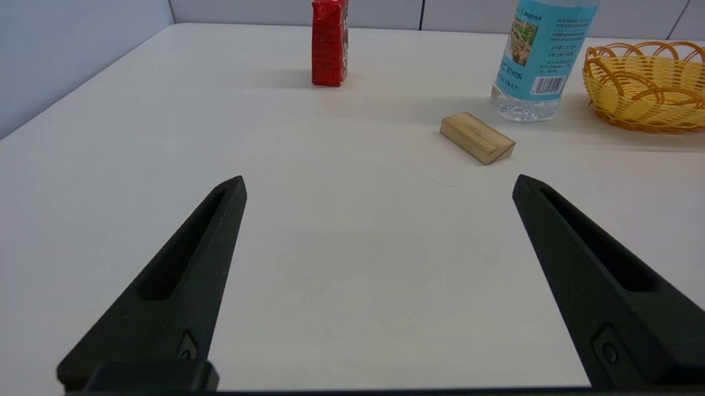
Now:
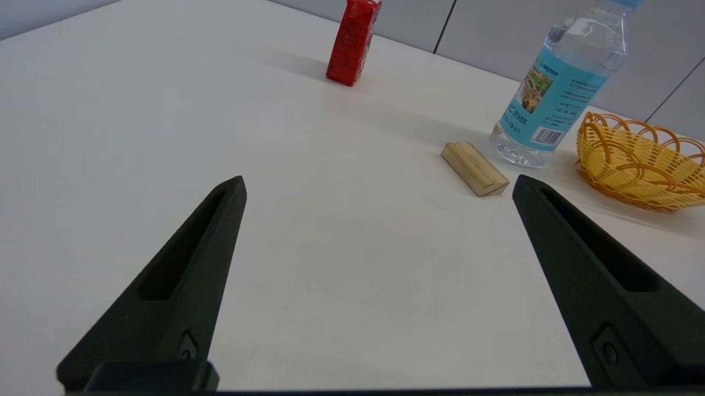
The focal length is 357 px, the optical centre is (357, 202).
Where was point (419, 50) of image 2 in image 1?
[404, 30]
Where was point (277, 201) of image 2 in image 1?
[281, 218]
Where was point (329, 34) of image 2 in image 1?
[306, 41]
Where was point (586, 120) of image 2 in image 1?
[588, 56]
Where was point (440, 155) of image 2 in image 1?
[439, 132]
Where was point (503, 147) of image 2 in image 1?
[505, 108]
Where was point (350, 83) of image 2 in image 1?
[337, 84]
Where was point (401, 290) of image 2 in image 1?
[416, 279]
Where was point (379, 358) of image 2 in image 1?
[402, 352]
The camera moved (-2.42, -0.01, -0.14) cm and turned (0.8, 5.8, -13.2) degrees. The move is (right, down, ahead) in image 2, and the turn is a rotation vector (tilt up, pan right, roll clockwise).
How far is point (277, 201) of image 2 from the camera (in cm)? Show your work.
Match in image 1: (281, 218)
Lens distortion: small
Without the rotation = (281, 218) rotated by (-0.8, -5.8, 13.2) degrees = (240, 201)
Parallax in x = 240 - 277 = -37 px
Pixels from centre = 240 - 357 = -117 px
Depth = (focal length * move right - pixels from centre * move ahead) / parallax = (357 * (-2.42) - (-117) * (-0.14)) / (-37) = (-863.94 - 16.38) / (-37) = -880.32 / (-37) = 23.8 cm
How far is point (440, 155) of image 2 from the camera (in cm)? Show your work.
Match in image 1: (439, 132)
Lens distortion: small
Without the rotation = (439, 132) rotated by (-0.8, -5.8, 13.2) degrees = (415, 154)
Parallax in x = 415 - 440 = -25 px
Pixels from centre = 415 - 357 = 58 px
Depth = (focal length * move right - pixels from centre * move ahead) / parallax = (357 * (-2.42) - 58 * (-0.14)) / (-25) = (-863.94 - (-8.12)) / (-25) = -855.82 / (-25) = 34.2 cm
